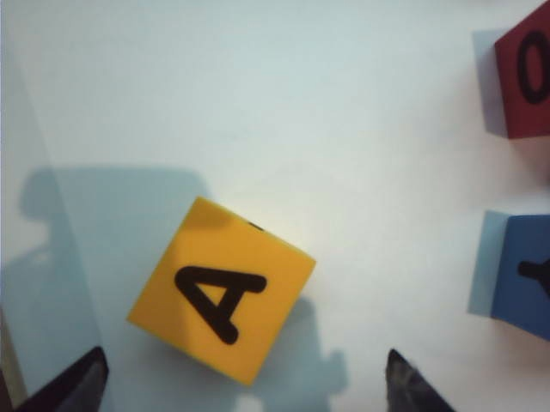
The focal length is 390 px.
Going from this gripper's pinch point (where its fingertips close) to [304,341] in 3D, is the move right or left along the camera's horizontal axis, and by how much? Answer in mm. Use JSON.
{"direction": "right", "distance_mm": 20}

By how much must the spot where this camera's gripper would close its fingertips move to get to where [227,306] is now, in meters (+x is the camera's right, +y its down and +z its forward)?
(-0.010, -0.003, 0.041)

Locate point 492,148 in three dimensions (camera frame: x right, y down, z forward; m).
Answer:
(0.103, -0.029, 0.193)

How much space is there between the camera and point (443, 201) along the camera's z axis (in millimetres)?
191

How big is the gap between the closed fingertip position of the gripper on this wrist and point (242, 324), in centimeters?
4.1

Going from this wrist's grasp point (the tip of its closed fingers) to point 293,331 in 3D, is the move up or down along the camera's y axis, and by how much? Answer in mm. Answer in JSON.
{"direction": "down", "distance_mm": 22}

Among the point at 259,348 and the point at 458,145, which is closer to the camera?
the point at 259,348

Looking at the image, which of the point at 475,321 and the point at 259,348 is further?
the point at 475,321

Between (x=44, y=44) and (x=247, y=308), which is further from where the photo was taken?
(x=44, y=44)

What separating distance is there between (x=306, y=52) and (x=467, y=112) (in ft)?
0.278

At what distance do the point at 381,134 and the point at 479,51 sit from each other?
0.065m

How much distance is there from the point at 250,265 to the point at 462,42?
0.156m

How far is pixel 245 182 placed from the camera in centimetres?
18.9

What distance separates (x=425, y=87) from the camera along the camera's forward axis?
194 millimetres

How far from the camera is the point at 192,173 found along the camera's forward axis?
18.9 centimetres

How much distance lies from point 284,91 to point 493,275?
0.443 feet

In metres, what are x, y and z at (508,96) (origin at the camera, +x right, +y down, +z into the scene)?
(0.109, -0.053, 0.188)

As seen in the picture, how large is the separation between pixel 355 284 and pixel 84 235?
131mm

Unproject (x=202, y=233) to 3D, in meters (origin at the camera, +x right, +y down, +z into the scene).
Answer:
(-0.028, 0.009, 0.137)

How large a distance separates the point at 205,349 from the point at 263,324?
0.022 m

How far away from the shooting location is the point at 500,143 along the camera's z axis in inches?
7.60

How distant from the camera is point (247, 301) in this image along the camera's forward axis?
0.136 m

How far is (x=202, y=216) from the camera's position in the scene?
0.452 ft

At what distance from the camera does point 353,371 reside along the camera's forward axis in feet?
0.609

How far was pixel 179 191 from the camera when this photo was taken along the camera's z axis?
189mm
